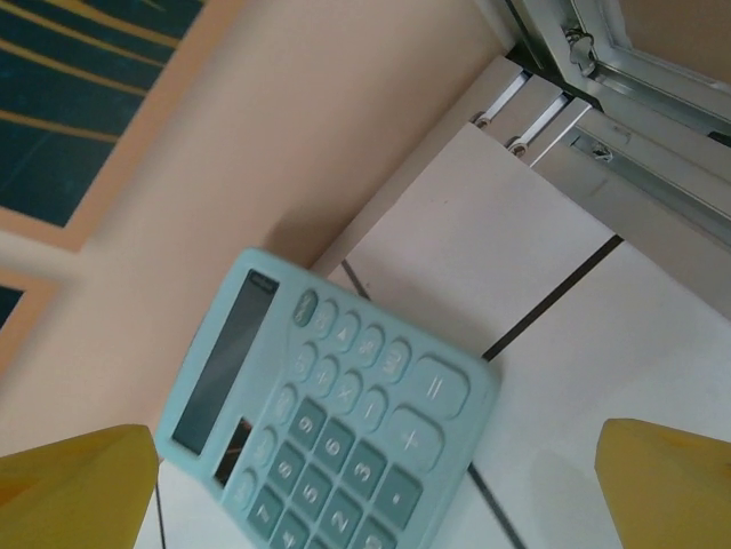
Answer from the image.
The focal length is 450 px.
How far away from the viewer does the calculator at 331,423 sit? Approximately 18.9 cm
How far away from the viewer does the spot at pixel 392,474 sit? Approximately 16.9 cm
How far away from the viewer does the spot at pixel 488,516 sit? Approximately 15.7 cm
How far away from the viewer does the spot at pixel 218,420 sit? Approximately 22.4 cm
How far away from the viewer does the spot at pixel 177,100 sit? Approximately 19.5 cm
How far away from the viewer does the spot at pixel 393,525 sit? Approximately 16.5 cm
